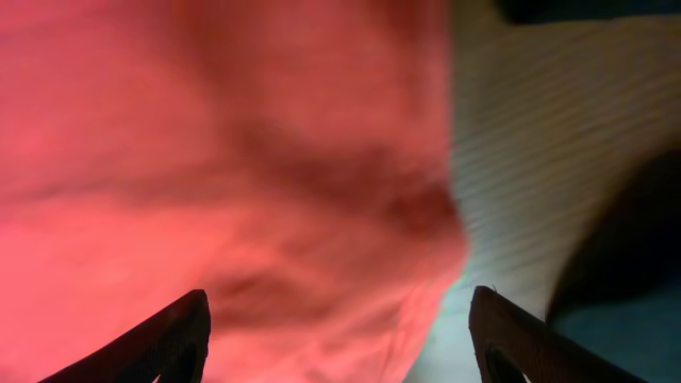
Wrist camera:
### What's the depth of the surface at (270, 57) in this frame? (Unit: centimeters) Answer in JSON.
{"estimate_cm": 11.4}

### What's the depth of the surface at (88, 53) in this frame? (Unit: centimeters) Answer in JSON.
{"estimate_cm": 11.3}

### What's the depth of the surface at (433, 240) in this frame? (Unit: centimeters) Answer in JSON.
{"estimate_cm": 15.4}

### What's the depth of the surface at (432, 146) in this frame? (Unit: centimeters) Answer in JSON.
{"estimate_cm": 13.0}

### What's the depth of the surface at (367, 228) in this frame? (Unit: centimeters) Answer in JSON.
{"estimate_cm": 15.0}

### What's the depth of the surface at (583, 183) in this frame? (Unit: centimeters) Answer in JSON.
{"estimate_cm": 13.7}

